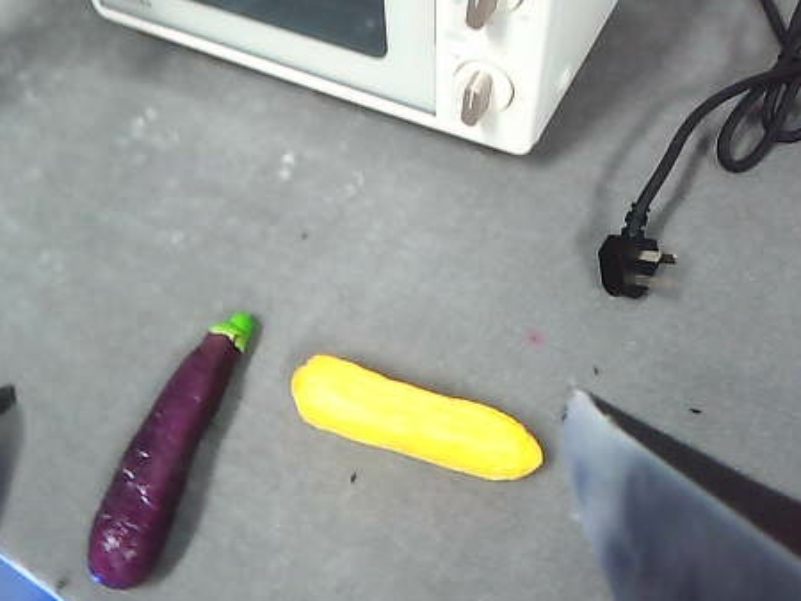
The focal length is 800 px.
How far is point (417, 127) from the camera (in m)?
0.565
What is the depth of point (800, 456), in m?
0.410
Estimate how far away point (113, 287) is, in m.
0.523
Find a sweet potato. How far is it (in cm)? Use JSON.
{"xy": [162, 456], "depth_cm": 41.9}
